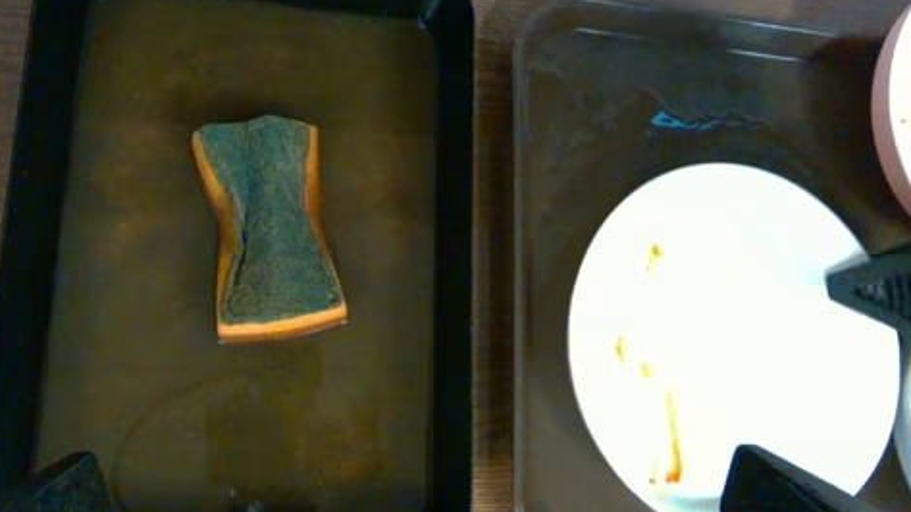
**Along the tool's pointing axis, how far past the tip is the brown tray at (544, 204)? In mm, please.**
about 235 mm

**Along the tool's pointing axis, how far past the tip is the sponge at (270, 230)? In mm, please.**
about 176 mm

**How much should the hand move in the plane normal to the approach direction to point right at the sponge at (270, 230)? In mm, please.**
63 mm left, then 33 mm down

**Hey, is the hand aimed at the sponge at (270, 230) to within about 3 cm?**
no

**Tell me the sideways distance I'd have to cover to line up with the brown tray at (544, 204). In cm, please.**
6.5 cm right

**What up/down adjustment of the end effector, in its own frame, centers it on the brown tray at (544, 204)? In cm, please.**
4.4 cm down

